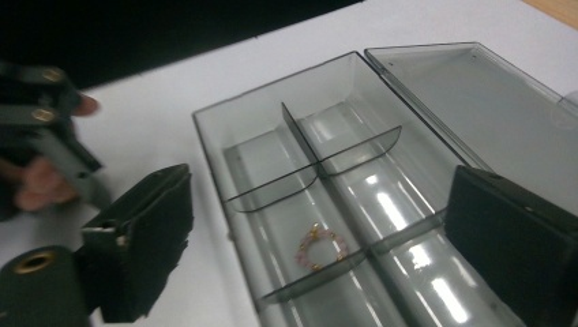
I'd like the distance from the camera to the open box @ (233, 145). 9.0 inches.
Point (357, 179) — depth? 7.8 inches.
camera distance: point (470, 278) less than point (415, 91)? Yes.
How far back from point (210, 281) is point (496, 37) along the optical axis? 3.6 inches.
